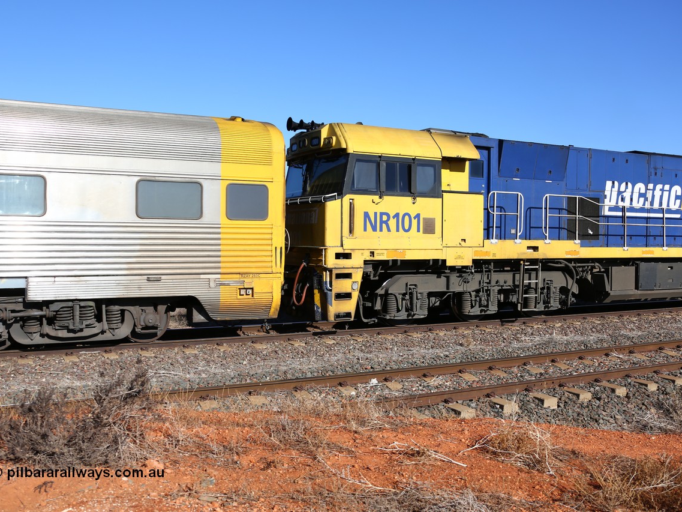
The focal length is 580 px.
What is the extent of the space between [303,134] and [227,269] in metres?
3.30

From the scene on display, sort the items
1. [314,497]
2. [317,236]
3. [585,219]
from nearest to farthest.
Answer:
[314,497] → [317,236] → [585,219]

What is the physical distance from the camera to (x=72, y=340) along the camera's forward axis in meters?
8.87

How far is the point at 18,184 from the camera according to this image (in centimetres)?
798

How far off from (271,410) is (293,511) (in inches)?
97.6

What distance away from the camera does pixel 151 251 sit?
8623 mm

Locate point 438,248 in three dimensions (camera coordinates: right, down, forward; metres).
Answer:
(1.80, -0.14, 10.62)

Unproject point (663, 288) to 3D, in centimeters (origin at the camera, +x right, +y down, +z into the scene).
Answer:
(790, 79, 1407)

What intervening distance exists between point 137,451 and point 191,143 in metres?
5.50

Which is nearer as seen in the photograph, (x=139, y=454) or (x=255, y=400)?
(x=139, y=454)

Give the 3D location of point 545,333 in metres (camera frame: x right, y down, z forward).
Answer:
(4.00, 1.51, 11.25)

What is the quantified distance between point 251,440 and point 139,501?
55.3 inches

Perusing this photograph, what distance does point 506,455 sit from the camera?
4.95 m

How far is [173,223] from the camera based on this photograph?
8.71m

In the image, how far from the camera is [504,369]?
829 cm

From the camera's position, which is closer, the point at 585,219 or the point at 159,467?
the point at 159,467

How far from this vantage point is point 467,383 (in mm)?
7524

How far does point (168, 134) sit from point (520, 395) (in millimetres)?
6247

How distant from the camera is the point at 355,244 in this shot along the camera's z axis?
9.88 meters

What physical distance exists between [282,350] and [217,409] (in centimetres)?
301

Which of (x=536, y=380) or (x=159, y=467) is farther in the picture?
(x=536, y=380)

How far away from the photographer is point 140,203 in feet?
28.1

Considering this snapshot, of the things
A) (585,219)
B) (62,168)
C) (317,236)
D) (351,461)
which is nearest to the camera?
(351,461)
